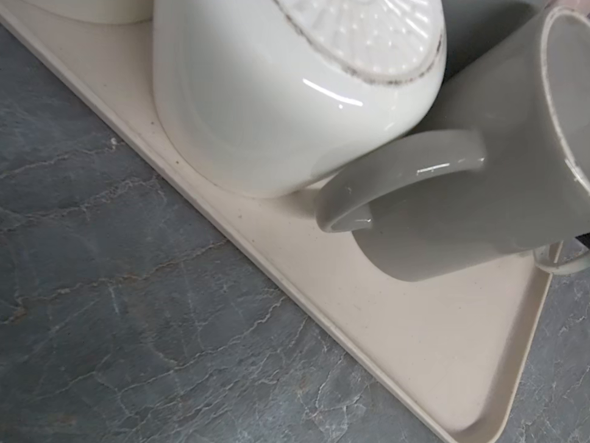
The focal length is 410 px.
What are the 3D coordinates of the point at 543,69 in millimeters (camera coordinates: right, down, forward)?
(74, -43, 115)

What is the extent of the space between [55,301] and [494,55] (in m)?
0.166

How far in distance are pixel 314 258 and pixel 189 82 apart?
0.091m

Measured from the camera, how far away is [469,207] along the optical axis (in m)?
0.142

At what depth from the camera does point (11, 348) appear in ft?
0.471

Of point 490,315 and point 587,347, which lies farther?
point 587,347

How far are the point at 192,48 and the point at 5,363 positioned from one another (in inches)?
4.15

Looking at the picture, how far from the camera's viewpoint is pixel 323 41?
113 millimetres

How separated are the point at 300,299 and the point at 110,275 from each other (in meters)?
0.070

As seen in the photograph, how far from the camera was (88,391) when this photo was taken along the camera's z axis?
148mm

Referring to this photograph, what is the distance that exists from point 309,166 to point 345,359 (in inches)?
3.71

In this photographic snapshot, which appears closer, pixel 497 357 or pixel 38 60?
pixel 38 60

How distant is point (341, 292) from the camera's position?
0.197 metres

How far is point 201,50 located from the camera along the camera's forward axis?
0.394 feet

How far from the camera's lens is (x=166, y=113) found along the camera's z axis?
0.549 feet

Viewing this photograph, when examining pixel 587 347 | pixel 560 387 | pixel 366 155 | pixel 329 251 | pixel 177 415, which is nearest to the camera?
pixel 366 155

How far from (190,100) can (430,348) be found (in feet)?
0.530

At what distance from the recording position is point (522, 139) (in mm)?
119

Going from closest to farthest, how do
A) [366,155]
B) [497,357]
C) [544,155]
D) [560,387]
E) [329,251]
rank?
1. [544,155]
2. [366,155]
3. [329,251]
4. [497,357]
5. [560,387]

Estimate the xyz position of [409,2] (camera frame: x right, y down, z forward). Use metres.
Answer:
(0.037, -0.063, 0.130)

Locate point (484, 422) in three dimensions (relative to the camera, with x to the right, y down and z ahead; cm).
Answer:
(10.9, 10.8, 21.0)

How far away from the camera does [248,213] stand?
18.7 cm

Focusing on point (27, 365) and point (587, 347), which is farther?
point (587, 347)
